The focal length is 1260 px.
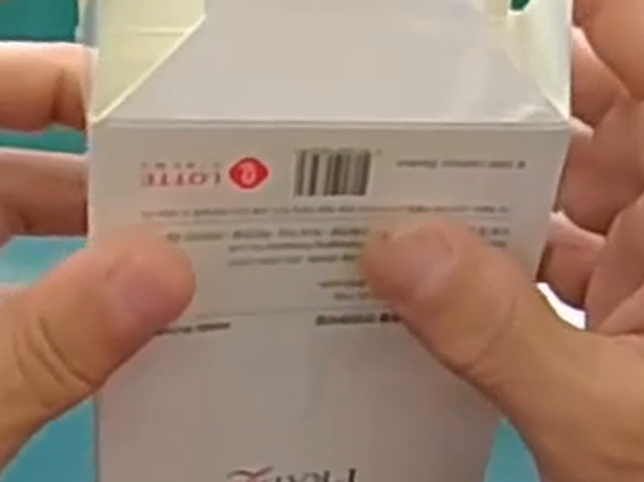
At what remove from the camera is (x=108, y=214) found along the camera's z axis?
0.25m

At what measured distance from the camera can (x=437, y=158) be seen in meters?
0.25

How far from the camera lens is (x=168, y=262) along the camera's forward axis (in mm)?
249

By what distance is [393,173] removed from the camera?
0.25 metres

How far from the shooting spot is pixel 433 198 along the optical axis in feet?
0.84

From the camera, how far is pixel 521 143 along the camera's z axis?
25.2 centimetres

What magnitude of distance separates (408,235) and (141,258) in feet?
0.17

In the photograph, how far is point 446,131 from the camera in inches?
9.81

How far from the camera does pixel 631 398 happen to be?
24.6 centimetres

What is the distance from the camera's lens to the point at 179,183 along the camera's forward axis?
0.25m

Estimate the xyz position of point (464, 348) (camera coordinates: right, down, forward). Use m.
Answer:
(0.028, 0.021, 0.254)

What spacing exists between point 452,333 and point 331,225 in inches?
1.29

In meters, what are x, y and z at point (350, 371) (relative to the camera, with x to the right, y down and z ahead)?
(0.006, 0.029, 0.287)

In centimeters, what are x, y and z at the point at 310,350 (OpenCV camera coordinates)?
(-0.3, 2.3, 27.8)
